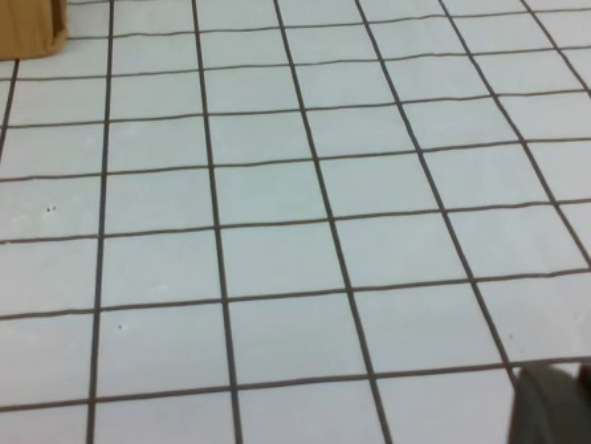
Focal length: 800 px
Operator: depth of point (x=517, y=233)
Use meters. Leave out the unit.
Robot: 0.352
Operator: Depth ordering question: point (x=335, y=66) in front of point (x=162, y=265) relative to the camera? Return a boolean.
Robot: False
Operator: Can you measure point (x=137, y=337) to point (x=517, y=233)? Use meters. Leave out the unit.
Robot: 0.167
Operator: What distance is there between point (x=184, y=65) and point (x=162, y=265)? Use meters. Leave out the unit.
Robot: 0.144
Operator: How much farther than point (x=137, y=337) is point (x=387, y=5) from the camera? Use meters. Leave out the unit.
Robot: 0.182
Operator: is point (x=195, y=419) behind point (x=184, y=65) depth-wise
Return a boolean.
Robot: False
